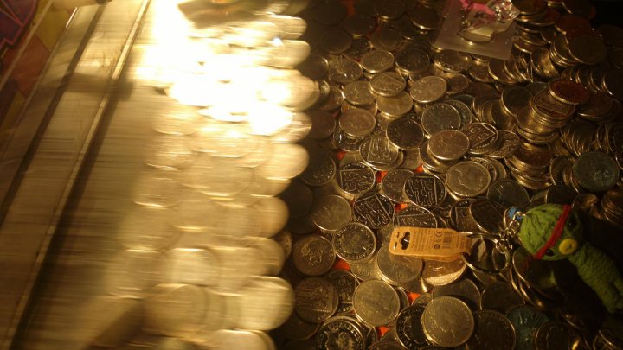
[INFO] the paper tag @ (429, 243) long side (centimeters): 4
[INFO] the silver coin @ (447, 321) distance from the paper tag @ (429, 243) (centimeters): 4
